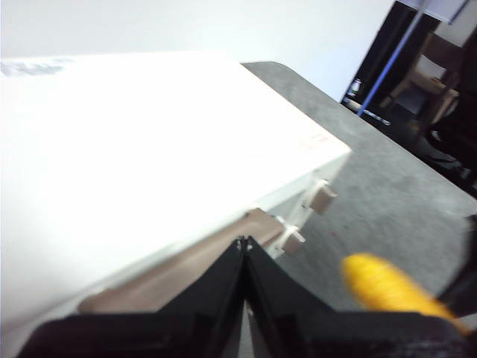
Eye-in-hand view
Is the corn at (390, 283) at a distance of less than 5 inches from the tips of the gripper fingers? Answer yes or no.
No.
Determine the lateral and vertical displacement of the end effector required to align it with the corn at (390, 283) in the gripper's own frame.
3.9 inches to the right, 3.0 inches down.
